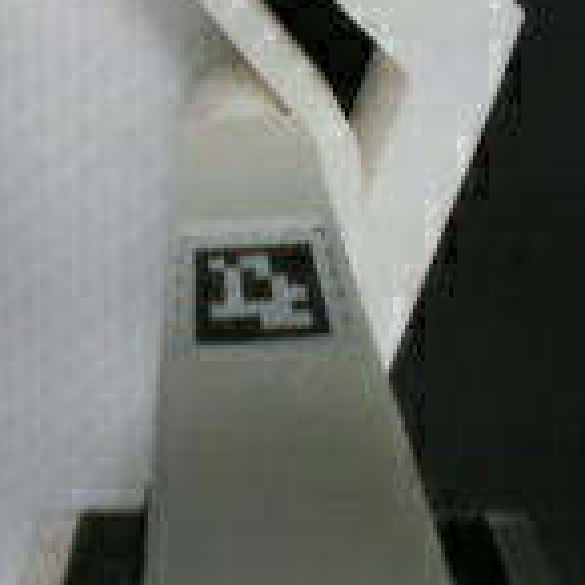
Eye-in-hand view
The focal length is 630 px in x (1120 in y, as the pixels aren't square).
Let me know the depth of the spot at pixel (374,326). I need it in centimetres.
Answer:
16.9
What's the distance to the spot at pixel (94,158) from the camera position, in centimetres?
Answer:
17.3
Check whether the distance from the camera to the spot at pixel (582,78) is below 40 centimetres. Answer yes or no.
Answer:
yes
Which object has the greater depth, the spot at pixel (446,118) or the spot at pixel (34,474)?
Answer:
spot at pixel (34,474)
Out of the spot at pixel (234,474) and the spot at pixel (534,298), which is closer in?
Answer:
spot at pixel (234,474)
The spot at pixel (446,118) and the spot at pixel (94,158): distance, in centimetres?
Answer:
9.5
